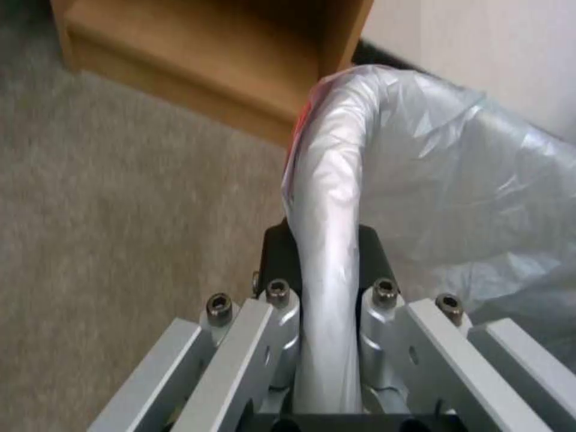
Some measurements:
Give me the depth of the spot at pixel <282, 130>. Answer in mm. 486
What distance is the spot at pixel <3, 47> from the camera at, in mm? 403
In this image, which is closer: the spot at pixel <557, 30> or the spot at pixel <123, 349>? spot at pixel <123, 349>
